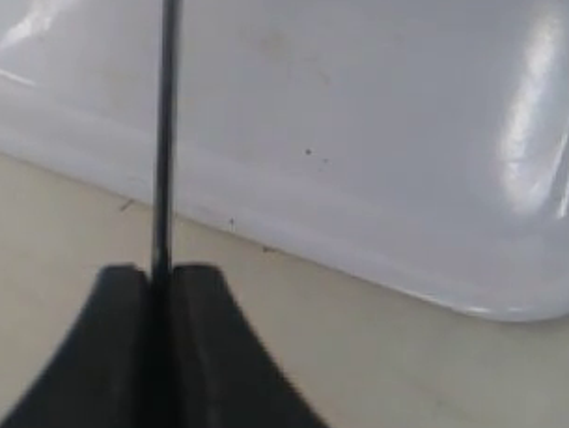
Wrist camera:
How far apart, point to point, are the point at x=260, y=6 and the tray located at x=465, y=55? (Unit: centimeters) No need to be exact. Answer in JSON.
Answer:
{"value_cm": 5}
How far apart, point to point, are the point at x=321, y=290 and the point at x=4, y=374? (Unit: centimeters) No need to be exact. Answer in JSON.
Answer:
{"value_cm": 9}
How far apart, point to point, are the point at x=135, y=408 and the point at x=12, y=404? (Unit: centimeters) No need to be exact. Answer in JSON.
Answer:
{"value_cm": 18}
